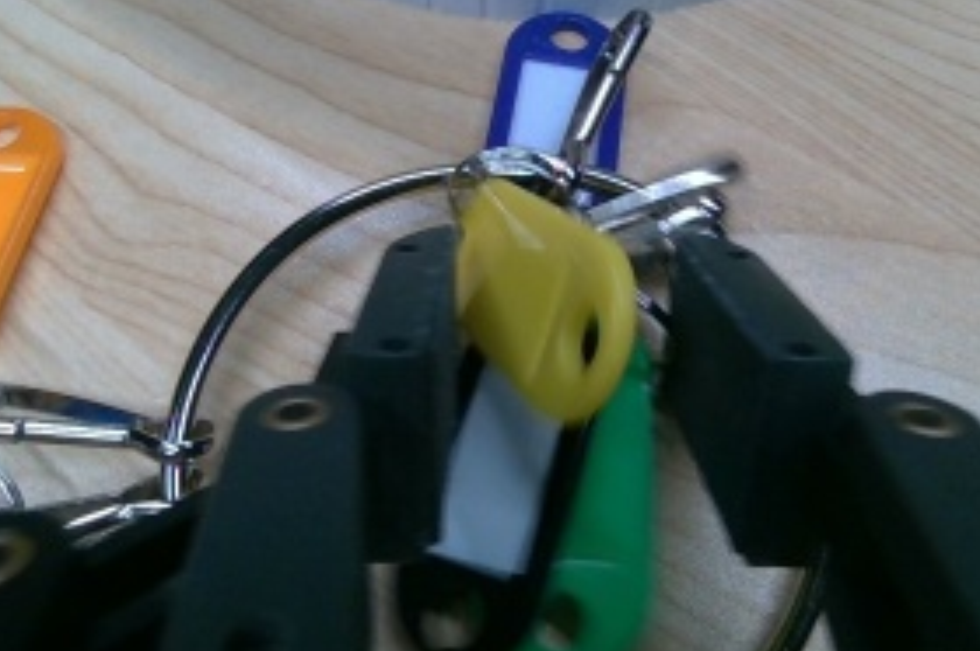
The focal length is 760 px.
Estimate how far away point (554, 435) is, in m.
0.088
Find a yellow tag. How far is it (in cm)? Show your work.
Position in the image: (547, 309)
Edge pixels: (499, 369), (580, 227)
Size in pixels = √((580 - 499)² + (369 - 227)²) = 163 px
Actual size ≈ 1.9 cm
Distance = focal length × actual size / size in pixels = 760 × 1.9 / 163 = 8.9 cm
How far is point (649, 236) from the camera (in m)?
0.105
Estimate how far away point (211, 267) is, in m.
0.118
